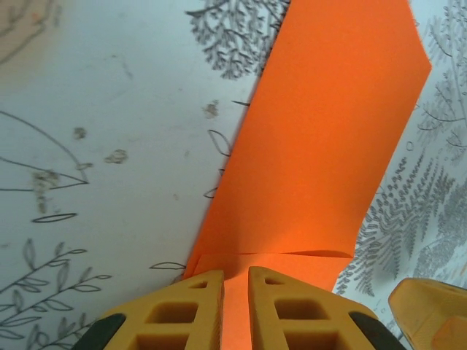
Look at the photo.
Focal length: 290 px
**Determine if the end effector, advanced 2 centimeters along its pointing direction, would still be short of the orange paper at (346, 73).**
Yes

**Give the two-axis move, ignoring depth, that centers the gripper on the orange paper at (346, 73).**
Needs 3.8 centimeters right and 6.1 centimeters up to point at the orange paper at (346, 73).

